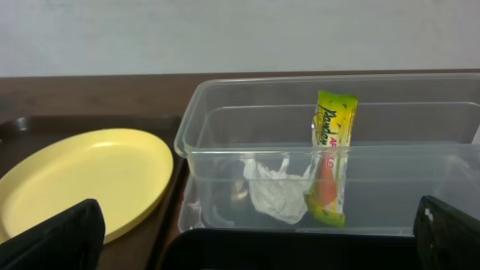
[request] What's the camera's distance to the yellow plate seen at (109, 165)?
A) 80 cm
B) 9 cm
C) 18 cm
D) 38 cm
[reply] D)
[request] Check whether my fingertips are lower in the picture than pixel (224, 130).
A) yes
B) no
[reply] A)
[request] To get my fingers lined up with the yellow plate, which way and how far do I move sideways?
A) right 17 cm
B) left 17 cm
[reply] B)
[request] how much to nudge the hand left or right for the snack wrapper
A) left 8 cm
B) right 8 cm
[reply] B)
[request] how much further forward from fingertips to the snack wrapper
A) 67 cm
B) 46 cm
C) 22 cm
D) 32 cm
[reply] C)
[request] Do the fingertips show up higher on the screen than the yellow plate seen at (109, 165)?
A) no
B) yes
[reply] A)
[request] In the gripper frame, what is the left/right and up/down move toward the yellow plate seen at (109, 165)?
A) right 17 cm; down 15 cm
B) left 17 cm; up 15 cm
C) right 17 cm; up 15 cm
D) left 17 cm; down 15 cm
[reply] D)
